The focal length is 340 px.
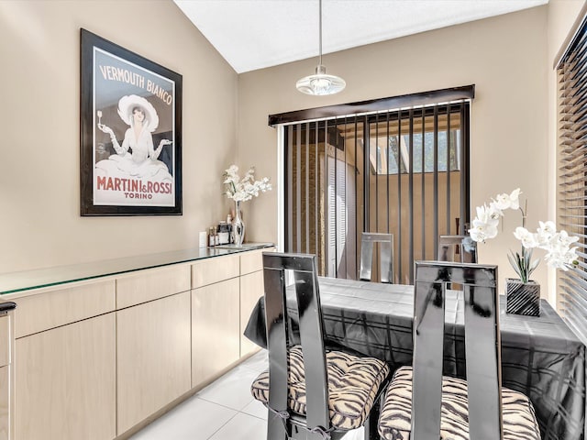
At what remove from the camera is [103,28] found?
2.23 m

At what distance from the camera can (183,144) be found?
287cm

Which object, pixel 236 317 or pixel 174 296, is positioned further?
pixel 236 317

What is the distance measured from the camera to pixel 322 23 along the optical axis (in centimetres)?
273

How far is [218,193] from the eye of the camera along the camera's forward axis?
3270 millimetres

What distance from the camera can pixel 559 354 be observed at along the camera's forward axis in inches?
51.1

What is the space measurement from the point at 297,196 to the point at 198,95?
130cm

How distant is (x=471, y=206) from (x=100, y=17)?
2.94m

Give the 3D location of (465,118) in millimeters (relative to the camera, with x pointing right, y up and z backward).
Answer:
(1349, 795, -2648)

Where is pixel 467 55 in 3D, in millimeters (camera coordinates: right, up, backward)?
(1348, 1277, -2619)

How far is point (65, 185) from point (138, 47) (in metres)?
1.16

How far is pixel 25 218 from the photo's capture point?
6.09ft

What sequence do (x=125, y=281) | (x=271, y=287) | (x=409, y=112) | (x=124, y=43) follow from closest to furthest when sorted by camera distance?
(x=271, y=287) → (x=125, y=281) → (x=124, y=43) → (x=409, y=112)

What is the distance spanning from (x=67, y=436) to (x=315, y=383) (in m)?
1.26

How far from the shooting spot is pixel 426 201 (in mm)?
2736

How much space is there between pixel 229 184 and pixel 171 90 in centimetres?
96

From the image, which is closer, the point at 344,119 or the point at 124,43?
the point at 124,43

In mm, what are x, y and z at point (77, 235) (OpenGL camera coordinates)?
(-1348, -94, -2107)

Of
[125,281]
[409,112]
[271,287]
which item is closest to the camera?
[271,287]

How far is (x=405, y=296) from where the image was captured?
6.43 ft

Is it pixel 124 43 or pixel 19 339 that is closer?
pixel 19 339

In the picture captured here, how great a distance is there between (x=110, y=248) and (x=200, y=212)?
90cm

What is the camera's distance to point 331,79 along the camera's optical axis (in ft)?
6.60
